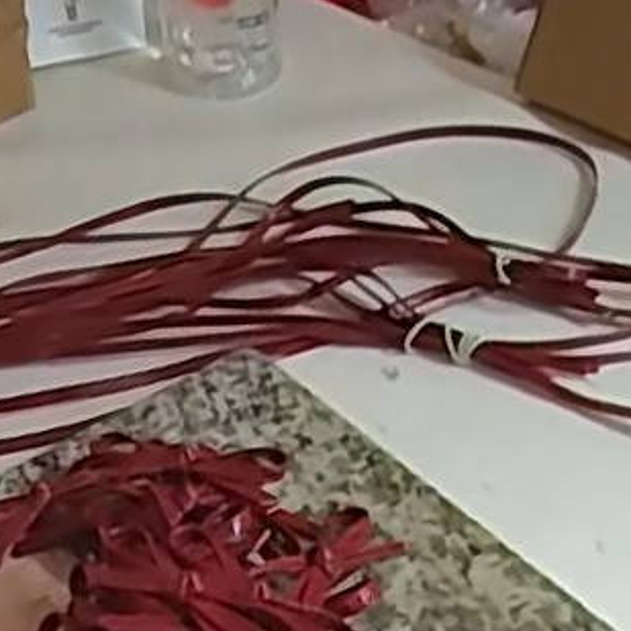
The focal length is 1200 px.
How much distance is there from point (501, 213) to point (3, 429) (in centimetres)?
30.0

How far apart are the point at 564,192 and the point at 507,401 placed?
0.590 ft

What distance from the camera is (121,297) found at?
611 millimetres

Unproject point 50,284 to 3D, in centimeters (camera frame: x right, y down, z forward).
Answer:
(-13.9, -1.6, 62.1)

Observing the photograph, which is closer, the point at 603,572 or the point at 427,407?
the point at 603,572

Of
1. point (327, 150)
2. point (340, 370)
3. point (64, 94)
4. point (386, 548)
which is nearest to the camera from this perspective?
point (386, 548)

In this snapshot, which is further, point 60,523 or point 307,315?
point 307,315

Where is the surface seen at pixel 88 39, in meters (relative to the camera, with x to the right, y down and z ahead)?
(-0.163, -0.198, 0.857)

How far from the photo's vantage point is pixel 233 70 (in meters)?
0.81

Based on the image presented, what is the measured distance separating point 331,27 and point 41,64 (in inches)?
8.31

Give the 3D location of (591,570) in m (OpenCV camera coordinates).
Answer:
(0.106, 0.099, 0.473)

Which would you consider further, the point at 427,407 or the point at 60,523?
the point at 427,407

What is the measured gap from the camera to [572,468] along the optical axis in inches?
20.36

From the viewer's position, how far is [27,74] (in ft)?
2.53

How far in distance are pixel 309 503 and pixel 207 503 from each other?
46mm

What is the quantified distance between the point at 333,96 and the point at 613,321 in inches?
11.16

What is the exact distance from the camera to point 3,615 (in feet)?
1.40

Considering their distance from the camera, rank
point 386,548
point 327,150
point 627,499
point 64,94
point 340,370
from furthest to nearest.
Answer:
1. point 64,94
2. point 327,150
3. point 340,370
4. point 627,499
5. point 386,548

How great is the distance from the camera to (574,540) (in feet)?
1.59

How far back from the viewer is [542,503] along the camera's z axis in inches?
19.59

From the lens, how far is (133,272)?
2.063ft

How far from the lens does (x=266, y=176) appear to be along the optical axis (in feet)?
2.27

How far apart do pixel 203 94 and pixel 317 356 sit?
0.985 ft
